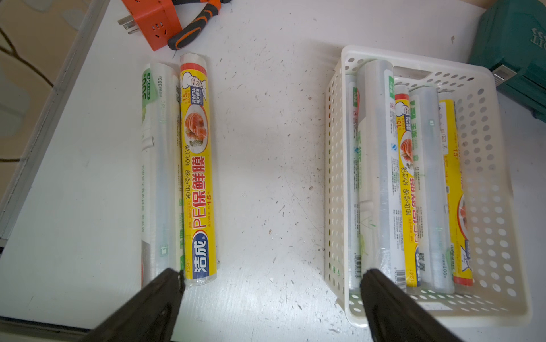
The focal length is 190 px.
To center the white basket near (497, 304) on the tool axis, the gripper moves 12.1 in right and 7.1 in down.
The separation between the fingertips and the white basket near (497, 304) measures 14.5 in.
